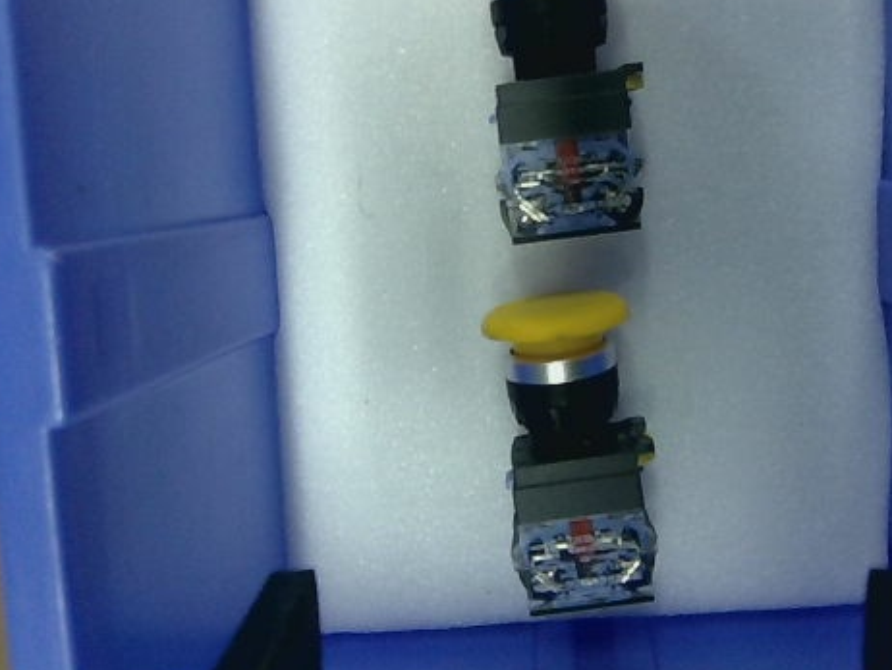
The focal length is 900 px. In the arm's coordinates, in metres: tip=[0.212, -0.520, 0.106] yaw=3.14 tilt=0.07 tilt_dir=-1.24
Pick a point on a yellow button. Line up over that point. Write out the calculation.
Yellow button: at (549, 325)
Going straight down, the gripper lands at: (587, 479)
Gap right in the picture ≈ -0.009 m
Gap up in the picture ≈ 0.040 m
Picture right, in the arm's axes = (cos(yaw), sin(yaw)) = (cos(3.14), sin(3.14)) = (-1.000, 0.002)
Picture up, in the arm's axes = (-sin(yaw), cos(yaw)) = (-0.002, -1.000)
Move = gap right * picture right + gap up * picture up = -0.009 * (-1.000, 0.002) + 0.040 * (-0.002, -1.000) = (0.009, -0.040) m
Goal = tip + move = (0.212, -0.520) + (0.009, -0.040) = (0.221, -0.560) m
Length of the move = sqrt(0.009^2 + (-0.040)^2) = 0.041 m
Lined up already (within 0.02 m)? 0.041 >= 0.02, so no
